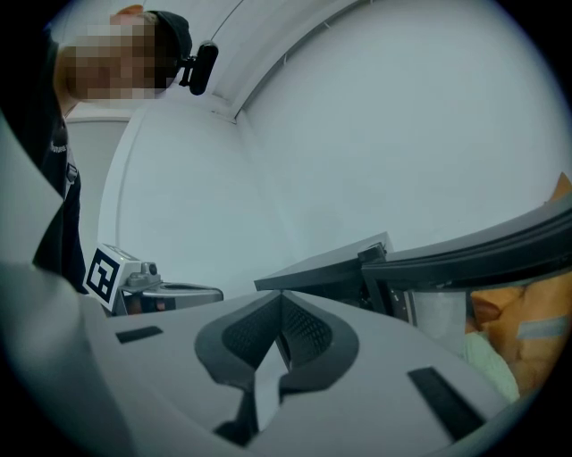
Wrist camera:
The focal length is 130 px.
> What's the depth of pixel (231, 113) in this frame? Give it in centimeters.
About 126.0 cm
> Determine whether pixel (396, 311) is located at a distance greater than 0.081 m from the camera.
Yes
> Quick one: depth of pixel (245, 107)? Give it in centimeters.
About 126.5 cm
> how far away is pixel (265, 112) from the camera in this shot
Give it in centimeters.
About 105.1 cm
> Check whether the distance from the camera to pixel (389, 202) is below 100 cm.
Yes
